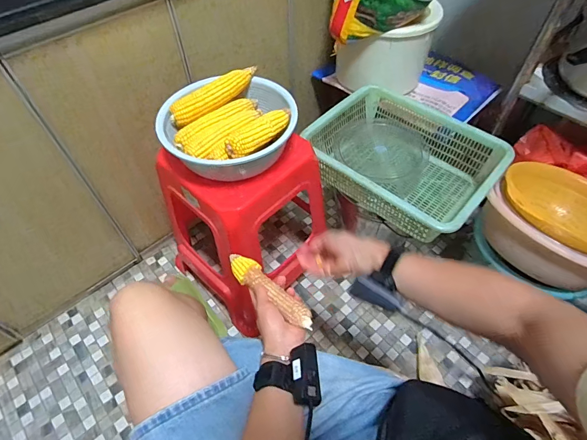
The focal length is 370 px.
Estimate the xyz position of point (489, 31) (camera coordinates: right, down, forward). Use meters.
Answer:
(0.789, -0.755, 1.470)

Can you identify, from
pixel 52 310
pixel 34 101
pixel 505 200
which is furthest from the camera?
pixel 52 310

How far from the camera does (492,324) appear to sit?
1.384 ft

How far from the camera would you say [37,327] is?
3.589 ft

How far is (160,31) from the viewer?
2.653 feet

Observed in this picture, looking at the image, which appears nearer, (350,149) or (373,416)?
(373,416)

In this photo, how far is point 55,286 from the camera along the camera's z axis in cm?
105.0

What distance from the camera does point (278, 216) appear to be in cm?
132.9

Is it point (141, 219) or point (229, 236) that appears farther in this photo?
point (141, 219)

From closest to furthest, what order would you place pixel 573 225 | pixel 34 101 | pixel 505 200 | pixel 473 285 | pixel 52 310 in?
1. pixel 473 285
2. pixel 34 101
3. pixel 505 200
4. pixel 573 225
5. pixel 52 310

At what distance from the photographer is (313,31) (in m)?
1.12

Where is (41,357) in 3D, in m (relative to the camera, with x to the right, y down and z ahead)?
(-0.724, 0.394, 1.053)

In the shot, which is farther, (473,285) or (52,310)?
(52,310)

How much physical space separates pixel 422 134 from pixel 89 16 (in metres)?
0.83

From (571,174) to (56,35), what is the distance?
3.873 ft

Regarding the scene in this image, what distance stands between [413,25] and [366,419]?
0.93 m

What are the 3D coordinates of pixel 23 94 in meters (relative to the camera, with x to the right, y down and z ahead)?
(-0.518, -0.241, 0.703)

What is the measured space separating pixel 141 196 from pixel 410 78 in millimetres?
887

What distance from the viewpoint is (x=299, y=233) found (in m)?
1.30

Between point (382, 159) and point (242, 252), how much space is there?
0.48 m

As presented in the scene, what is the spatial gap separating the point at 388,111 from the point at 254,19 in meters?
0.45

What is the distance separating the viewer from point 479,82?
3.775 feet

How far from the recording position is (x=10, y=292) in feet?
3.14
